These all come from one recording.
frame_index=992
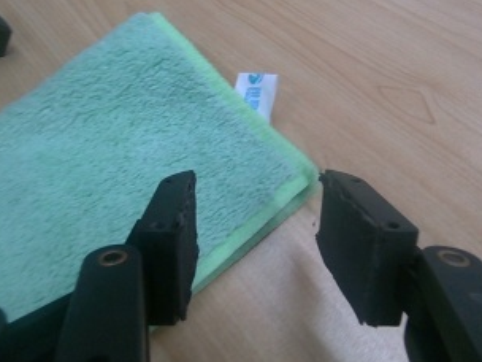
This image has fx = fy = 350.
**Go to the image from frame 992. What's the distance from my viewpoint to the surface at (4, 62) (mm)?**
191

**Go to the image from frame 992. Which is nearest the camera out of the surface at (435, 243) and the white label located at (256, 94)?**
surface at (435, 243)

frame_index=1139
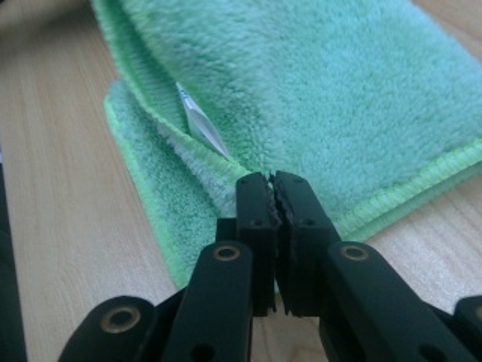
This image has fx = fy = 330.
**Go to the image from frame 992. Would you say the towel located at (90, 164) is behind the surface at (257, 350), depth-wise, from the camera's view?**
yes

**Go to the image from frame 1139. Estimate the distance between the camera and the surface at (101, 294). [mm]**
137

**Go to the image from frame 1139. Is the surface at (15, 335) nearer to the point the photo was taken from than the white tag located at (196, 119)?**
no

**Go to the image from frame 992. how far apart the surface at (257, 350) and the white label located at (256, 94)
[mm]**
109

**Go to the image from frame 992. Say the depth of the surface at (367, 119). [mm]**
166

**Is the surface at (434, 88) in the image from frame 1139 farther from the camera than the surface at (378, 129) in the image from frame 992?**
no

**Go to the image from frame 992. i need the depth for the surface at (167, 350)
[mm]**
124

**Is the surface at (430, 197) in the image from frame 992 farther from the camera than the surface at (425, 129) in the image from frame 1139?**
yes

